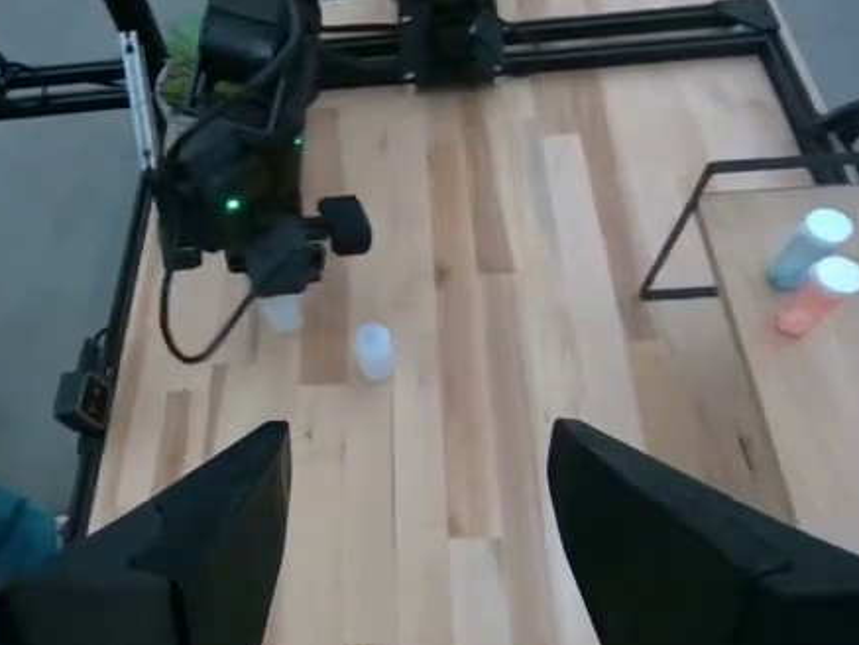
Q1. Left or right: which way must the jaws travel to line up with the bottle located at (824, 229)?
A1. right

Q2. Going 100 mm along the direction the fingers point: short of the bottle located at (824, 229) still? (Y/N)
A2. Y.

